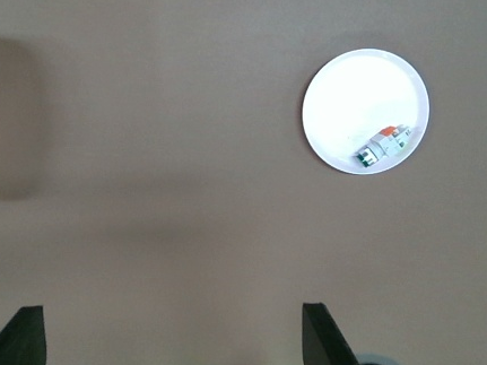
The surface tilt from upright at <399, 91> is 89 deg.
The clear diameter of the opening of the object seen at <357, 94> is 7 inches.
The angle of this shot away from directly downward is 12 deg.
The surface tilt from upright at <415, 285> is 90 deg.
